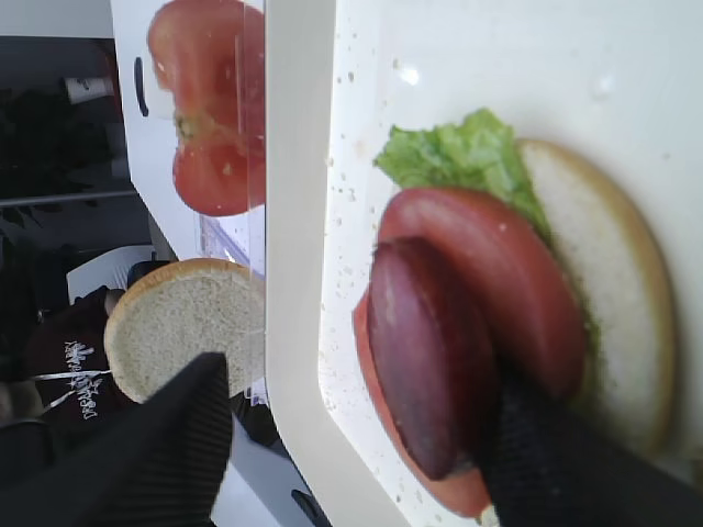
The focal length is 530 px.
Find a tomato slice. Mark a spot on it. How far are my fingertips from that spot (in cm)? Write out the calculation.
Where the fingertips would meet: at (353, 395), depth ~ 11.9 cm
Tomato slice: at (517, 287), depth ~ 10.4 cm
Forward = object depth - fingertip depth = 10.4 - 11.9 = -1.5 cm
Right of the fingertips ~ 3.2 cm
Down from the fingertips ~ -2.5 cm
Straight-line distance = sqrt(forward**2 + right**2 + down**2) = sqrt((-1.5)**2 + 3.2**2 + (-2.5)**2) = 4.3 cm
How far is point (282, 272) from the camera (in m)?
0.24
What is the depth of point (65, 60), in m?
2.77
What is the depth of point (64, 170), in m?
2.88
